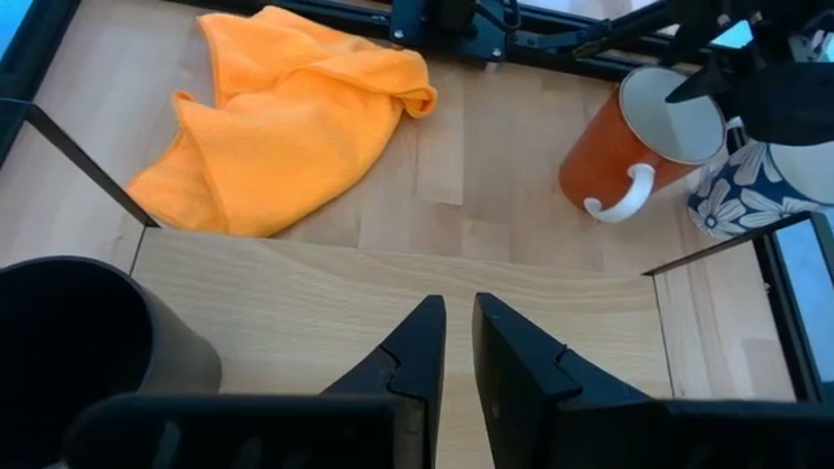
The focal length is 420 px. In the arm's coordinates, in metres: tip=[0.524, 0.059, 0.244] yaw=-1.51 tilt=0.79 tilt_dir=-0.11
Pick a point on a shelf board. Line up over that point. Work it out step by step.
Shelf board: pixel (392, 293)
Going straight down, the gripper lands at: (381, 392)
Gap right in the picture ≈ 0.002 m
Gap up in the picture ≈ 0.067 m
Picture right, in the arm's axes = (cos(yaw), sin(yaw)) = (cos(-1.51), sin(-1.51)) = (0.061, -0.998)
Picture up, in the arm's axes = (-sin(yaw), cos(yaw)) = (0.998, 0.061)
Move = gap right × picture right + gap up × picture up = 0.002 × (0.061, -0.998) + 0.067 × (0.998, 0.061) = (0.067, 0.002) m
New position = tip + move = (0.524, 0.059) + (0.067, 0.002) = (0.591, 0.061) m
Length of the move = √(0.067² + 0.002²) = 0.067 m
Already lined up (within 0.02 m)? 0.067 ≥ 0.02, so no
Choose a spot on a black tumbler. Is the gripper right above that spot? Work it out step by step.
Black tumbler: pixel (78, 340)
Going straight down, the gripper lands at: (381, 392)
Gap right in the picture ≈ -0.156 m
Gap up in the picture ≈ 0.011 m
Picture right, in the arm's axes = (cos(yaw), sin(yaw)) = (cos(-1.51), sin(-1.51)) = (0.061, -0.998)
Picture up, in the arm's axes = (-sin(yaw), cos(yaw)) = (0.998, 0.061)
Move = gap right × picture right + gap up × picture up = -0.156 × (0.061, -0.998) + 0.011 × (0.998, 0.061) = (0.001, 0.156) m
New position = tip + move = (0.524, 0.059) + (0.001, 0.156) = (0.525, 0.215) m
Length of the move = √(0.001² + 0.156²) = 0.156 m
Lined up (within 0.02 m)? 0.156 ≥ 0.02, so no
